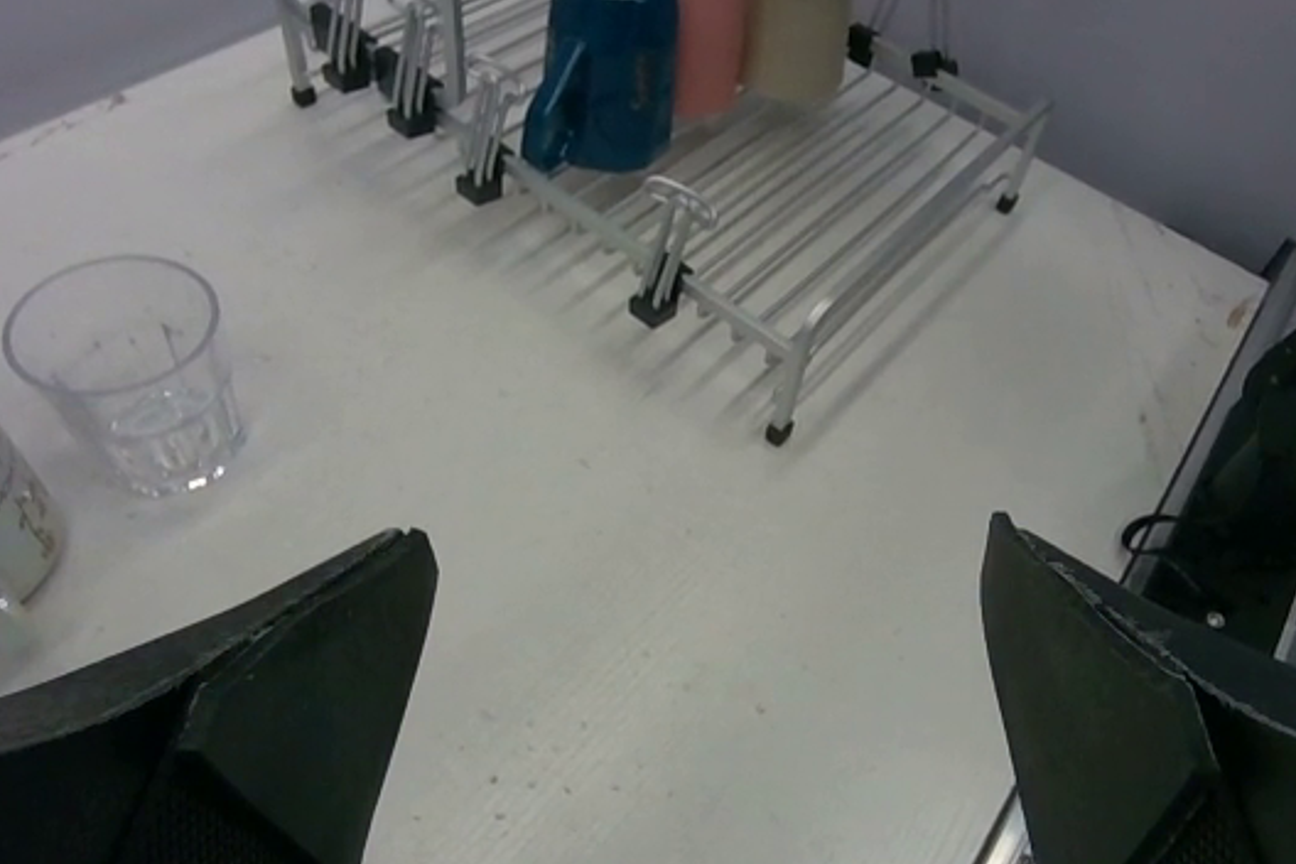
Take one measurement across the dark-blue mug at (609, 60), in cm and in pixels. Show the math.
Real span ~ 7.3 cm
Edge pixels: (545, 55), (674, 66)
Span in pixels = sqrt((674 - 545)**2 + (66 - 55)**2) = 129 px
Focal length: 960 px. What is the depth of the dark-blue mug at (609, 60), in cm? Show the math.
Depth = focal length * real span / span in pixels = 960 * 7.3 / 129 = 54.3 cm
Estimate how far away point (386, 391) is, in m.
0.52
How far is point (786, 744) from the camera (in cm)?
44.1
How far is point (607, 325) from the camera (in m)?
0.58
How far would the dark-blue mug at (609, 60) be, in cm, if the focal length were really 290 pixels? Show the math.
Depth = focal length * real span / span in pixels = 290 * 7.3 / 129 = 16.4 cm
